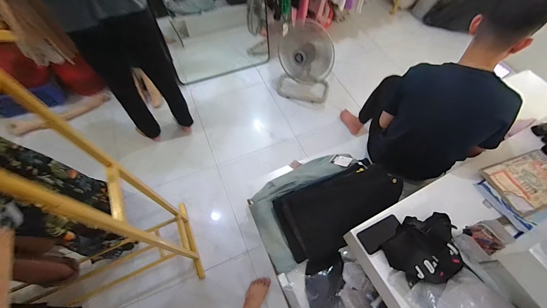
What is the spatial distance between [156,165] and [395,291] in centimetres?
148.4

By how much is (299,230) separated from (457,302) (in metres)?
0.53

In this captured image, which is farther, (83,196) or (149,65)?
(149,65)

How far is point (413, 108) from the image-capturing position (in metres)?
1.00

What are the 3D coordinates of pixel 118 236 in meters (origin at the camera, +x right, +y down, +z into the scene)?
(-0.752, 0.403, 1.189)

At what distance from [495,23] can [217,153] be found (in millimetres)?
1499

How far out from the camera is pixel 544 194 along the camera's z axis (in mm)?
908

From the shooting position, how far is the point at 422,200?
92.0 cm

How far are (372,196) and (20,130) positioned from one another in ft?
7.69

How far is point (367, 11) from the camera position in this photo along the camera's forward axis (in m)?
2.38

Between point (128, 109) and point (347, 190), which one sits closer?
point (347, 190)

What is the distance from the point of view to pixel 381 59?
2.34 m

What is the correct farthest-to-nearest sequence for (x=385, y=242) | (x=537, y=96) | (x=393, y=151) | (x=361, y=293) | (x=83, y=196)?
(x=537, y=96), (x=83, y=196), (x=393, y=151), (x=361, y=293), (x=385, y=242)

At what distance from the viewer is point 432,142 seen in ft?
3.32

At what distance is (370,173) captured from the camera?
101.3 centimetres

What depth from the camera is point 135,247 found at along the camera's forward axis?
4.385 ft

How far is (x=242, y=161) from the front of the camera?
164.4 cm

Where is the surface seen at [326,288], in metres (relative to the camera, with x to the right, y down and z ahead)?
(0.215, 0.543, 0.989)

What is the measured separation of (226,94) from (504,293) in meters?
1.92

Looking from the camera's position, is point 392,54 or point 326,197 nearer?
point 326,197

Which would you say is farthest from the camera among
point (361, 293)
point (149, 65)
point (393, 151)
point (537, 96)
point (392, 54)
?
point (392, 54)

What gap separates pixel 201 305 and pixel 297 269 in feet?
2.00

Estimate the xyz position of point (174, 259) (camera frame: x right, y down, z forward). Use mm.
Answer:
(-536, 571, 1329)
